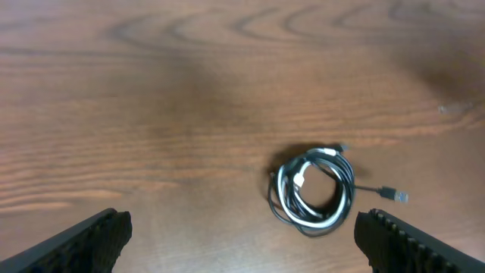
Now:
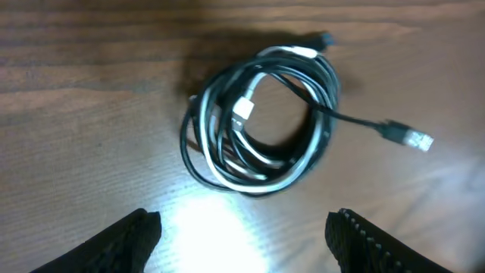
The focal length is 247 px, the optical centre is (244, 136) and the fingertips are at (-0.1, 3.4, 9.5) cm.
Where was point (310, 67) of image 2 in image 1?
[334, 159]
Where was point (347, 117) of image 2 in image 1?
[360, 187]
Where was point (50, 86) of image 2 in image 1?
[206, 167]
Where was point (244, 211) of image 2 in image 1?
[302, 248]
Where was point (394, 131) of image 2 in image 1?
[387, 192]
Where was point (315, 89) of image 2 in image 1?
[338, 171]
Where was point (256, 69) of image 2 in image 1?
[305, 160]
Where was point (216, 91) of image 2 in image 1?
[285, 169]
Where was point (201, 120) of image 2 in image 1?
[278, 185]
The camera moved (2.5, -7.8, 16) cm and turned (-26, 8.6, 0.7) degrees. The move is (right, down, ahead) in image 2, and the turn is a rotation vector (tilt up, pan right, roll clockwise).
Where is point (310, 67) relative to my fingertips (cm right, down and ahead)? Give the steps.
Same point in image 1: (334, 159)
Lens distortion: small
Without the rotation = (334, 159) rotated by (26, -8.6, -0.7) degrees = (297, 43)
Shift in y = 43 - 67 = -24 px
Pixels from centre = 43 - 136 = -93 px
Depth = (focal length * move down - pixels from centre * move ahead) / shift = (247 * (-7.8) - (-93) * 16) / (-24) = (-1926.6 - (-1488)) / (-24) = -438.6 / (-24) = 18.3 cm
Right of the camera = (x - centre x) * depth / focal length = (310 - 244) * 18.3 / 247 = 4.9 cm
Down from the camera = (y - centre y) * depth / focal length = (67 - 136) * 18.3 / 247 = -5.1 cm
From the fingertips = (right, down, depth) - fingertips = (4.9, -5.1, 18.3) - (-0.1, 3.4, 9.5) = (5.0, -8.5, 8.8) cm
Between the fingers? no
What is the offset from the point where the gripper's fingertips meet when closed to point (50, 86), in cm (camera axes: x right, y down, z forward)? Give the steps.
Same point in image 1: (206, 167)
Lens distortion: small
Without the rotation = (206, 167) rotated by (26, -8.6, -0.7) degrees = (163, 51)
Shift in x = 163 - 50 = 113 px
Pixels from centre = 163 - 244 = -81 px
Depth = (focal length * move right - pixels from centre * move ahead) / shift = (247 * 2.5 - (-81) * 16) / 113 = (617.5 - (-1296)) / 113 = 1913.5 / 113 = 16.9 cm
Right of the camera ≈ -13.4 cm
Down from the camera ≈ -3.5 cm
From the fingertips = (right, down, depth) - fingertips = (-13.4, -3.5, 16.9) - (-0.1, 3.4, 9.5) = (-13.3, -6.9, 7.4) cm
Between the fingers? no
